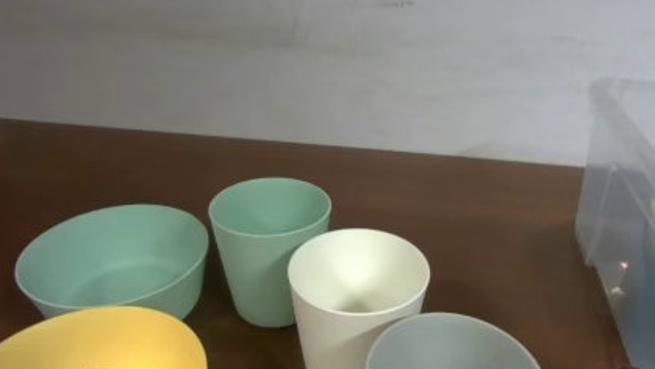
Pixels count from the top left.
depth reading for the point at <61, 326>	29 centimetres
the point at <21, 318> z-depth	37 centimetres
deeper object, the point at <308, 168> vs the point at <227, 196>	the point at <308, 168>
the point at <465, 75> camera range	57 centimetres
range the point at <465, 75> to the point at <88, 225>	41 centimetres
